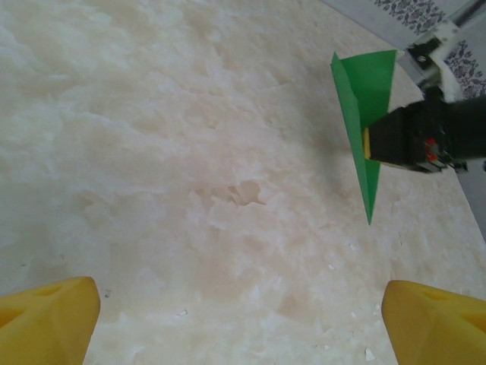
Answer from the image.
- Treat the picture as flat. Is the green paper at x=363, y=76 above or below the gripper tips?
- The green paper at x=363, y=76 appears above the gripper tips in the picture.
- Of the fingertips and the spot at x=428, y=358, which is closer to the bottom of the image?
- The spot at x=428, y=358 is nearer the bottom of the image than the fingertips.
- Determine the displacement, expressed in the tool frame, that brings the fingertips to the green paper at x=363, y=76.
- You'd move 14.0 centimeters to the right, 3.5 centimeters up and 29.0 centimeters forward.
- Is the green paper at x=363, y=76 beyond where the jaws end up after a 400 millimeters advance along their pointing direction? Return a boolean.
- False
